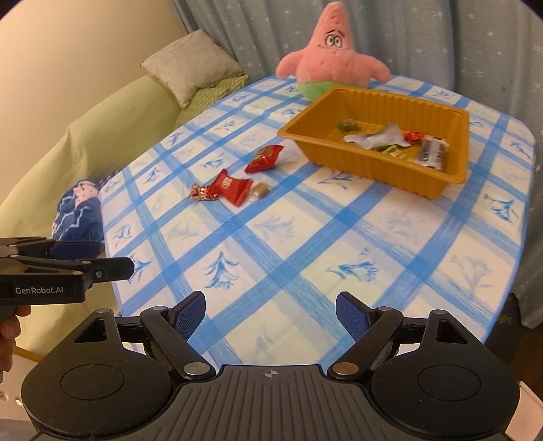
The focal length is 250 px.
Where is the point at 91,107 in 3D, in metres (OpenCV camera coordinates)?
(-1.103, -0.784, 1.131)

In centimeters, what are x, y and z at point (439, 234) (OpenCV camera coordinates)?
(21.1, -0.1, 26.7)

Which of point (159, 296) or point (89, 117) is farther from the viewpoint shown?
point (89, 117)

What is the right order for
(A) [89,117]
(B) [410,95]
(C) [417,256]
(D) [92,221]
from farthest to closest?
(A) [89,117]
(D) [92,221]
(B) [410,95]
(C) [417,256]

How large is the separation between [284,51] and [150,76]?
79.6 cm

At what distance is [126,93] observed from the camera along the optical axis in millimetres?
1112

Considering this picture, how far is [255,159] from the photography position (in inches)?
16.33

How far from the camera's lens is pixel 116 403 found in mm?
39

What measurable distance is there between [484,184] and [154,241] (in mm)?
544

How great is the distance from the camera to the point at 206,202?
421mm

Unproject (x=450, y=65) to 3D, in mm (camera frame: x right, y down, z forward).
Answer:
(476, -447, 428)

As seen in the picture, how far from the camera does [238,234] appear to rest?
1.165ft

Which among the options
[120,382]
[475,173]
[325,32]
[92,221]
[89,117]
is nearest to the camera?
[120,382]

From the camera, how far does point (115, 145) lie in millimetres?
1164

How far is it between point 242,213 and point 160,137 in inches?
47.99

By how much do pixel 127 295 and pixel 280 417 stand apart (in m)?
0.378

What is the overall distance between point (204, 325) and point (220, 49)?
4.939ft

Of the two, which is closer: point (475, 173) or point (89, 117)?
point (475, 173)

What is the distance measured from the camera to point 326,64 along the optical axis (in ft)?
1.392

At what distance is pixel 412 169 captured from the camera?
0.841 ft

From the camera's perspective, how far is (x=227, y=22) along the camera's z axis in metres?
0.975

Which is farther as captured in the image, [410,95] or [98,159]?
[98,159]

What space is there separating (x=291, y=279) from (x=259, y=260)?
52 millimetres
